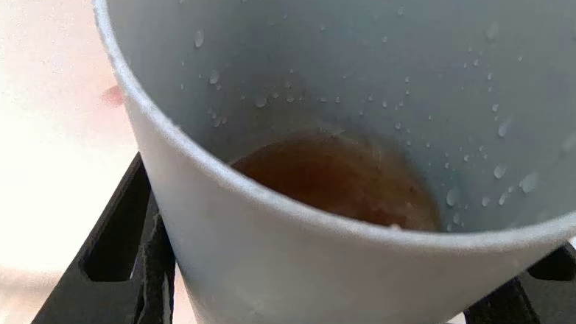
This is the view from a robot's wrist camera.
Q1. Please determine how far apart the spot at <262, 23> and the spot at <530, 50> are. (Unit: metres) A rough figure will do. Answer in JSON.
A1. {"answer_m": 0.05}

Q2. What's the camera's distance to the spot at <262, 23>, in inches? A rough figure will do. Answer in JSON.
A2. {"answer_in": 4}

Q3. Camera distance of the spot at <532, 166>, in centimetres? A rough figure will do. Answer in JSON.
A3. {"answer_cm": 8}

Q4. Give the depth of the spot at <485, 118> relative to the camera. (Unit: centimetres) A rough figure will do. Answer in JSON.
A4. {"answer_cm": 10}

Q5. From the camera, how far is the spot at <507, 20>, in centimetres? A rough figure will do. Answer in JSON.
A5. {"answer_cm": 9}

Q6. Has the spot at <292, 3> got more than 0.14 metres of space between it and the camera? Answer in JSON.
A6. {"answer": false}

